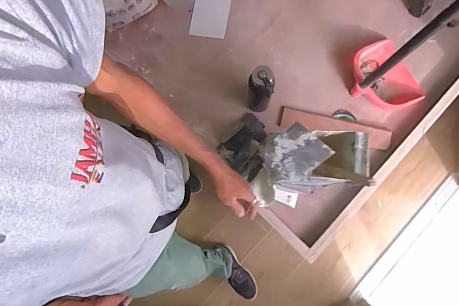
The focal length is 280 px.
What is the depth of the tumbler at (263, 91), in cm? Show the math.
Endpoints: (261, 65), (261, 112)
Actual size: about 15.9 cm
Size in pixels = 112 - 65 = 47 px
Distance = focal length * actual size / size in pixels = 280 * 15.9 / 47 = 94.7 cm
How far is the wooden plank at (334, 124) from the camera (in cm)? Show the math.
Endpoints: (279, 115), (390, 141)
Actual size: about 42.9 cm
Size in pixels = sqrt((390 - 279)^2 + (141 - 115)^2) = 114 px
Distance = focal length * actual size / size in pixels = 280 * 42.9 / 114 = 105.4 cm
